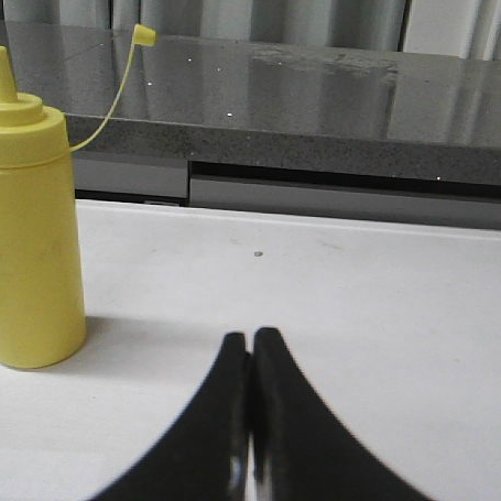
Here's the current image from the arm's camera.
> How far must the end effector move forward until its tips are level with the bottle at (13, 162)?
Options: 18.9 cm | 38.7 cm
18.9 cm
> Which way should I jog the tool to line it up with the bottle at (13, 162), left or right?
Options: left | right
left
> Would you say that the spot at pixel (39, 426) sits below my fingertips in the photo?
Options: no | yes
yes
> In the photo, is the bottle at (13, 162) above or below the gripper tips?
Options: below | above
above
